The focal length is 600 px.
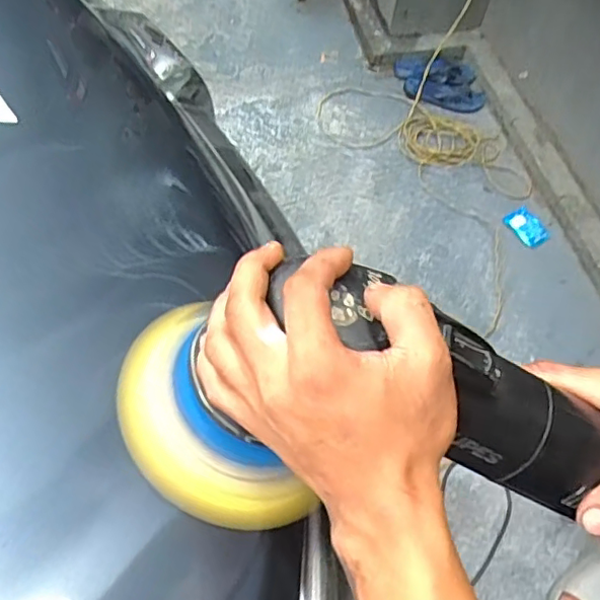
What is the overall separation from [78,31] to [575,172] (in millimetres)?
1291

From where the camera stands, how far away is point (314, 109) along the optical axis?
1671mm

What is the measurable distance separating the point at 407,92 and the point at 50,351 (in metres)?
1.51

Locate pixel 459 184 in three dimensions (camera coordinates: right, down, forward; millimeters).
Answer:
(421, -304, 1578)

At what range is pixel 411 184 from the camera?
158.8 cm

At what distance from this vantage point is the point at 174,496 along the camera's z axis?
34.8 centimetres

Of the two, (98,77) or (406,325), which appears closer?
(406,325)

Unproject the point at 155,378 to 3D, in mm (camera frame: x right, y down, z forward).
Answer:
(-86, 47, 357)

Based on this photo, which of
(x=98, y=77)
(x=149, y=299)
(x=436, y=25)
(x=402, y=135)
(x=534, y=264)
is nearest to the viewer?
(x=149, y=299)

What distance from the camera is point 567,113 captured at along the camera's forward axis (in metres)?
1.52

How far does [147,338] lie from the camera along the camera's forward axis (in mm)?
371

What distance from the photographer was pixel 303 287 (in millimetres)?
278

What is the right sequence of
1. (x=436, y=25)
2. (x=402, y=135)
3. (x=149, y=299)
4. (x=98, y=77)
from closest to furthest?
1. (x=149, y=299)
2. (x=98, y=77)
3. (x=402, y=135)
4. (x=436, y=25)

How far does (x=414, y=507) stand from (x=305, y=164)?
1397mm

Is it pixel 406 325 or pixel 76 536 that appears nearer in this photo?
pixel 406 325

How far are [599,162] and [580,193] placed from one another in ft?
0.28

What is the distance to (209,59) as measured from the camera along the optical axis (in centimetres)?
175.8

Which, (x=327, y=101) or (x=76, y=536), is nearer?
(x=76, y=536)

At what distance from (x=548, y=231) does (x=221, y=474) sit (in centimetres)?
136.9

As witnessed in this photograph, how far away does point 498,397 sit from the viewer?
31.7 cm

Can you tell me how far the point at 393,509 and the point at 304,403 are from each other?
61 mm

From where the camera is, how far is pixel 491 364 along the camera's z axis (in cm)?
32.1

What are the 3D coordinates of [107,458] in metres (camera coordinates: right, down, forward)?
(-0.116, 0.096, 0.362)
